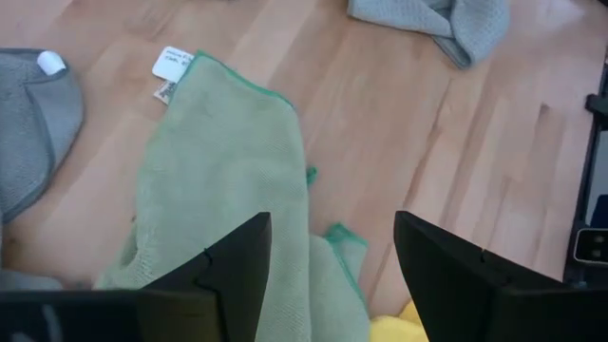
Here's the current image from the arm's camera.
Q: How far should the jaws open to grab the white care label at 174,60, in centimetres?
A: 2.7 cm.
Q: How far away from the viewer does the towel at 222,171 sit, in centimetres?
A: 25.8 cm.
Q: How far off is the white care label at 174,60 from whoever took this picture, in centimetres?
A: 29.0 cm.
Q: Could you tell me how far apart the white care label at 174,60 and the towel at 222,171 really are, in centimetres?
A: 12.4 cm.
